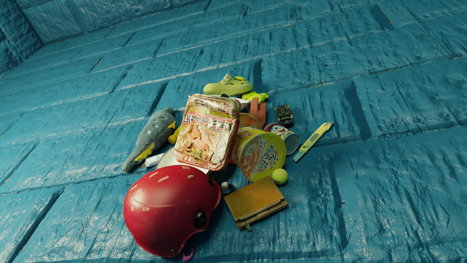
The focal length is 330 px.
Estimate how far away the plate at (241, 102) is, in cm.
118.8
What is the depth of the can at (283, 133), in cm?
95.7
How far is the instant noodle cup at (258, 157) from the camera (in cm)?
90.0
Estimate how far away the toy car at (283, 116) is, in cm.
106.9
